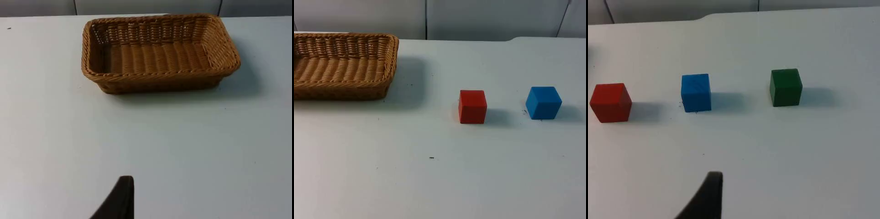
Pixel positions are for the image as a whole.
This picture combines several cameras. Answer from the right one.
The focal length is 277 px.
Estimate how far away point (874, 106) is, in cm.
51.5
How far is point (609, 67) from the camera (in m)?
0.612
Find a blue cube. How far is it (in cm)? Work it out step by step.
Location: (696, 93)
Edges: (694, 74), (697, 112)
Size in the image = √((697 - 694)² + (112 - 74)²) = 38 px
True size ≈ 6.9 cm
Depth = focal length · true size / size in the image = 277 · 6.9 / 38 = 50.3 cm
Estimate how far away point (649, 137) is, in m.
0.483
